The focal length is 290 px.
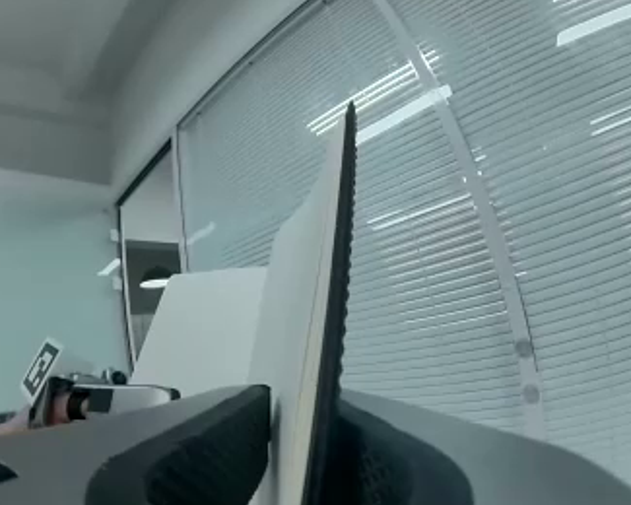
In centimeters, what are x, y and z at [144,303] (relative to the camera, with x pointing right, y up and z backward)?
(-114.6, -36.4, -177.8)

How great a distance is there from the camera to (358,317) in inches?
31.83

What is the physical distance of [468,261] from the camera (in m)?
0.668

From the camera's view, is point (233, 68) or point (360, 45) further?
point (233, 68)

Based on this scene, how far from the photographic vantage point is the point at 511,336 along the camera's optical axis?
60.6 centimetres

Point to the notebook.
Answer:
(315, 305)

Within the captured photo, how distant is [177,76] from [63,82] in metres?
1.236

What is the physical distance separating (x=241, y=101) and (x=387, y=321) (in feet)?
3.408

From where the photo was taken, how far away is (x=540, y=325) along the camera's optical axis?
57.7 cm

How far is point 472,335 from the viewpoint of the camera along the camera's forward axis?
0.653 m

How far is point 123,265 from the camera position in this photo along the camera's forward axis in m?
1.747

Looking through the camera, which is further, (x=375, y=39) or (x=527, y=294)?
(x=375, y=39)

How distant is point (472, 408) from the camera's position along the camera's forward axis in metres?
0.637

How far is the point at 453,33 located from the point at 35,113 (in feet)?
8.382

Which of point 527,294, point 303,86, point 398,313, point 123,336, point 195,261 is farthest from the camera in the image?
point 123,336

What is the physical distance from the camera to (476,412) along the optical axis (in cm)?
63.1

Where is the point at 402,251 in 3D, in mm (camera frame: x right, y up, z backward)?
(227, 1, -753)

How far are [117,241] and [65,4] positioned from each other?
1696mm
